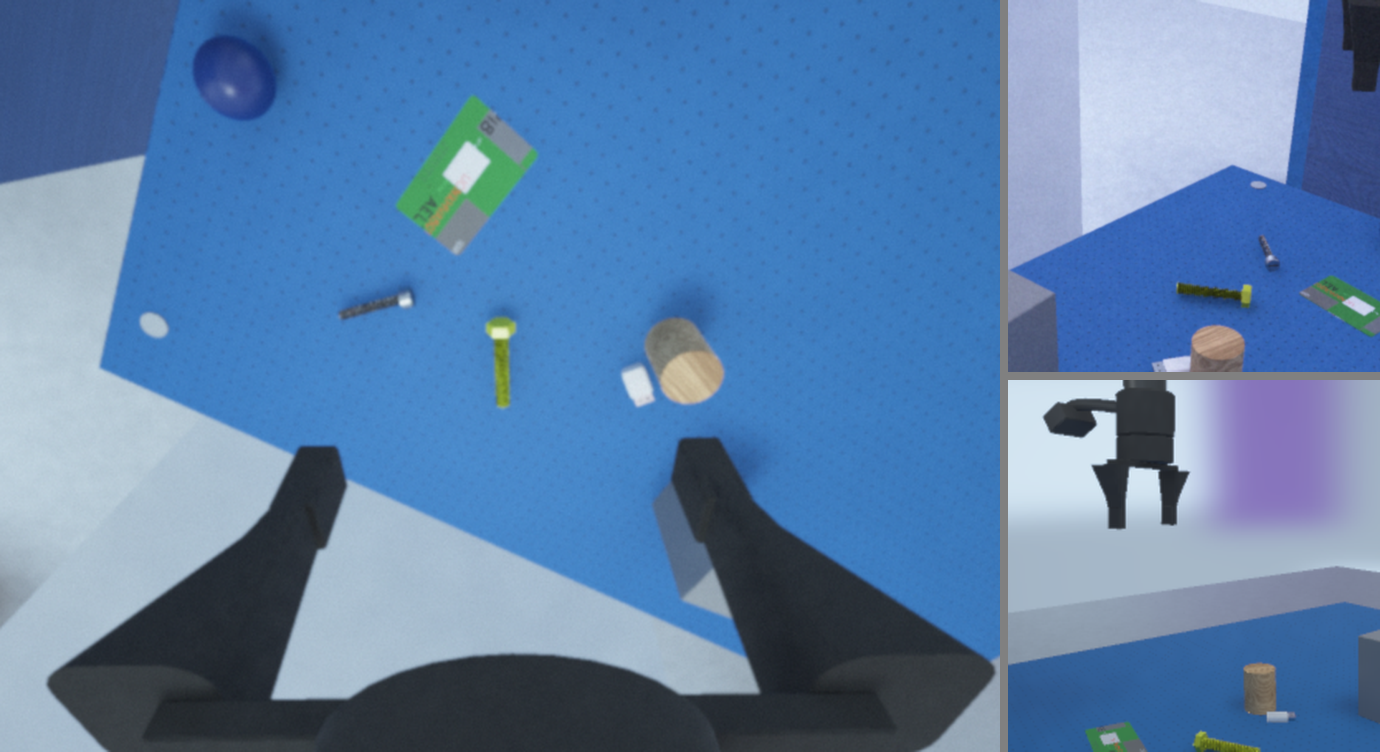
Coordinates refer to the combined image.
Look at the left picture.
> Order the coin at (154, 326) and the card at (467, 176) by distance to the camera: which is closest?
the card
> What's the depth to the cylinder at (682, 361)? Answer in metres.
0.333 metres
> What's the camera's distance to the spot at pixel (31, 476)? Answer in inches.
59.2 inches
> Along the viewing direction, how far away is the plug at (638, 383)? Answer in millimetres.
395 millimetres
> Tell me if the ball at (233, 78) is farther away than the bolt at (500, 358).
no
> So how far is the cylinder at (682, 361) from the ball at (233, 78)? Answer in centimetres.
30.7 centimetres
